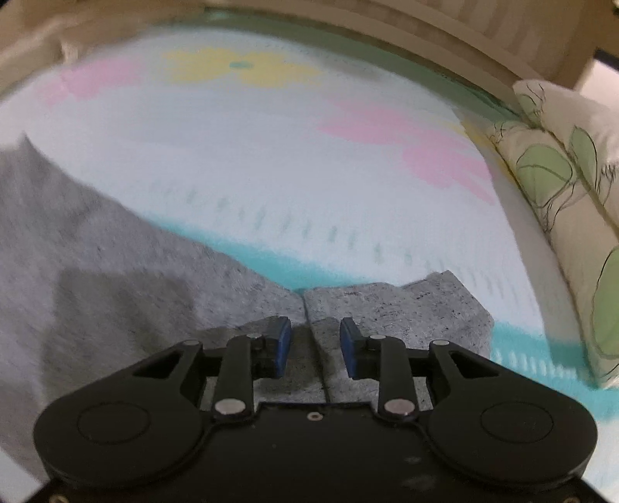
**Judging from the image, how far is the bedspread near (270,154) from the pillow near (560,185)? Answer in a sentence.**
It comes to 427 millimetres.

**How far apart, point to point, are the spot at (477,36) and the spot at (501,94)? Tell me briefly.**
Around 242 millimetres.

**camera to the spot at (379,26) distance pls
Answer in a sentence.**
The camera is 717 millimetres from the spot at (379,26).

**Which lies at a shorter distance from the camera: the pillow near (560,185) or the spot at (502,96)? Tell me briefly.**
The pillow near (560,185).

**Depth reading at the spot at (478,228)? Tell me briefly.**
290 millimetres from the camera.

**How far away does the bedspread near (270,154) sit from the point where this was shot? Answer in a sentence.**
I'd estimate 264 millimetres.

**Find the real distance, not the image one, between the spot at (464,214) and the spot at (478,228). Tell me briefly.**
Estimated: 23 millimetres.

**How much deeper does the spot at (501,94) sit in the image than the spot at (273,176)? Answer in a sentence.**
It's 535 millimetres deeper.

